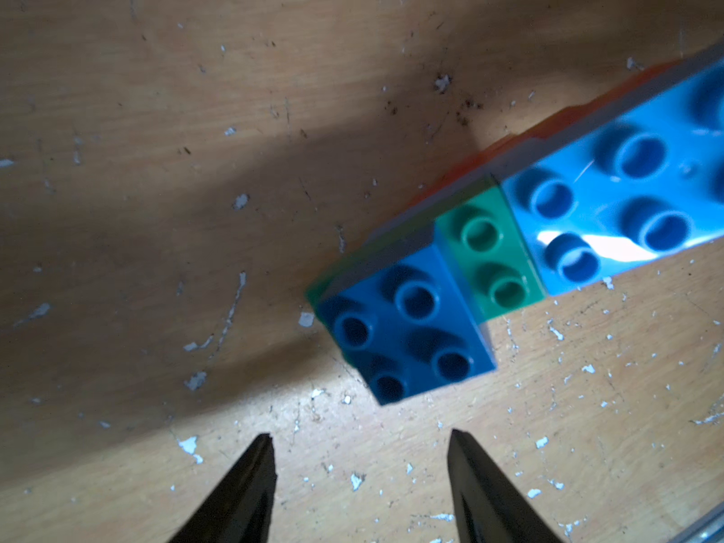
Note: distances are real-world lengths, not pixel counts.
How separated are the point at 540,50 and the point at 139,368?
0.728ft

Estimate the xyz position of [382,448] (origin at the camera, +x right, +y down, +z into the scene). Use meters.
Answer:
(0.010, 0.081, 0.148)

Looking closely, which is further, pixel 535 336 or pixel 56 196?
pixel 535 336

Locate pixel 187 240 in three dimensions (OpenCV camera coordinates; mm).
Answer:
(-66, -11, 113)

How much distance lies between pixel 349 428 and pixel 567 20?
0.706 feet

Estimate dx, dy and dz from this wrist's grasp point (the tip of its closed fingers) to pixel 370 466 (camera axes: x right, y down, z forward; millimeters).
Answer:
(6, 38, 53)

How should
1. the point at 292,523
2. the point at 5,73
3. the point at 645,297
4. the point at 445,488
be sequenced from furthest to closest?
the point at 645,297 → the point at 445,488 → the point at 292,523 → the point at 5,73

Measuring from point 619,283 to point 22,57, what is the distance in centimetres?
28.4

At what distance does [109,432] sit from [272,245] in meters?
0.090

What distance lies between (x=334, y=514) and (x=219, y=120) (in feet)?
0.557

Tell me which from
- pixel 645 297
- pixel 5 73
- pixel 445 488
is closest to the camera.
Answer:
pixel 5 73

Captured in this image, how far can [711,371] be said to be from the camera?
0.724 ft

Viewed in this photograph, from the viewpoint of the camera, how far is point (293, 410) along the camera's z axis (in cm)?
13.3

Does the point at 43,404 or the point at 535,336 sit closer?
the point at 43,404

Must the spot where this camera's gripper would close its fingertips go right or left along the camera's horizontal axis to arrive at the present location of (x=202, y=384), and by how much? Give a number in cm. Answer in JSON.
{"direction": "left", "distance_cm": 6.2}

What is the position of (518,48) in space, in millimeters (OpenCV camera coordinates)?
(74, -99, 147)

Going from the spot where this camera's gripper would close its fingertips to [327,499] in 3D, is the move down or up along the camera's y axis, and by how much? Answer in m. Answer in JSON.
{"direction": "down", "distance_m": 0.050}

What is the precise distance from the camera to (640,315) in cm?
19.3

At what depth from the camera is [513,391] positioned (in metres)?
0.169

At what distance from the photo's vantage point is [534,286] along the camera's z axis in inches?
3.45

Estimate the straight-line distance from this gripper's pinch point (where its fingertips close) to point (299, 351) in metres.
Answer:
0.048

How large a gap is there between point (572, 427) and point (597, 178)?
17.0 centimetres

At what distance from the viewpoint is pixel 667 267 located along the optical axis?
195 millimetres

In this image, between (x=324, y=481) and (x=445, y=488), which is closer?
(x=324, y=481)

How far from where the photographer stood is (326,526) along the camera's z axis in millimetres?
144

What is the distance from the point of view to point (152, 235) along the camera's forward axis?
11.0 cm

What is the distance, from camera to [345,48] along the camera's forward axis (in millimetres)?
123
